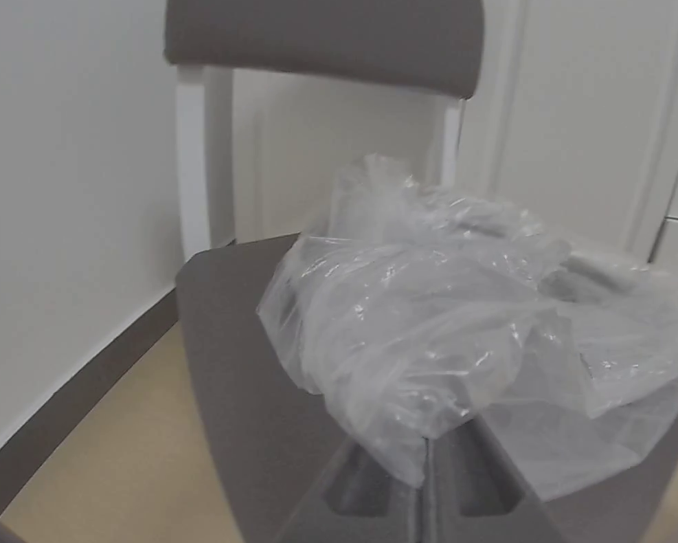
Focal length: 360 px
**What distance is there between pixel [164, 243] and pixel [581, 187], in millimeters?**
My estimate is 872 mm.

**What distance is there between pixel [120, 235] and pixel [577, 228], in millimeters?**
My estimate is 859 mm.

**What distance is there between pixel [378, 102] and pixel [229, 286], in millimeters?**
My estimate is 371 mm.

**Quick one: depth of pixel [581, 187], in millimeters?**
474 mm.

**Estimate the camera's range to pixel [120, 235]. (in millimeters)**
It's roughly 683 mm from the lens.

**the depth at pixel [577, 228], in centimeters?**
I'd say 50.9 cm.

